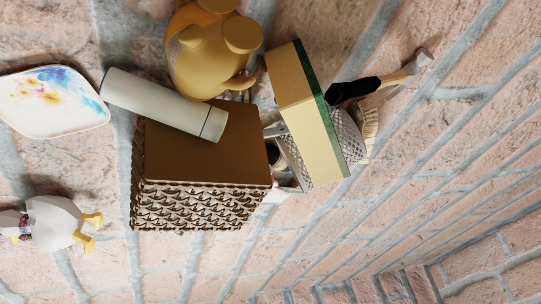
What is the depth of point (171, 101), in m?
0.693
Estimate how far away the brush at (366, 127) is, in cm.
105.9
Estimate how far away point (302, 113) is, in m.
0.731
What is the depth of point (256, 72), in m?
0.775
